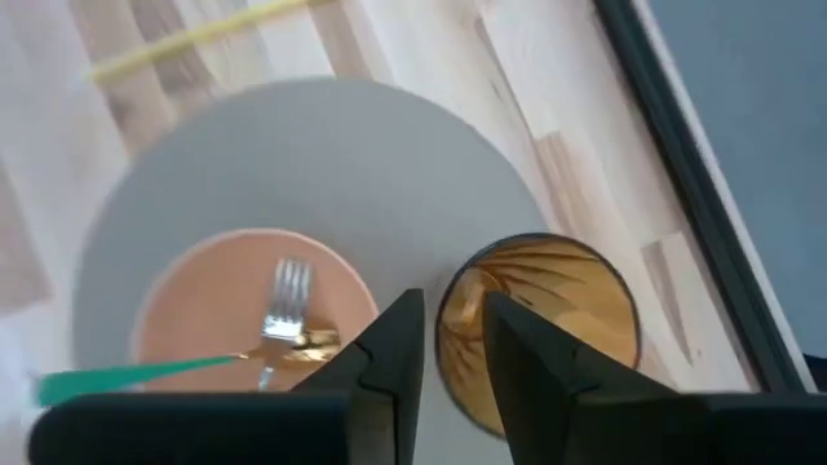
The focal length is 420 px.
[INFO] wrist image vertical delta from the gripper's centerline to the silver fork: 109 millimetres down
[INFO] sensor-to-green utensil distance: 216 millimetres
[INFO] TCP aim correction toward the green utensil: 193 millimetres to the left, 93 millimetres down
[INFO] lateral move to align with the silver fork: 104 millimetres to the left
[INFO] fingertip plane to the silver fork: 156 millimetres
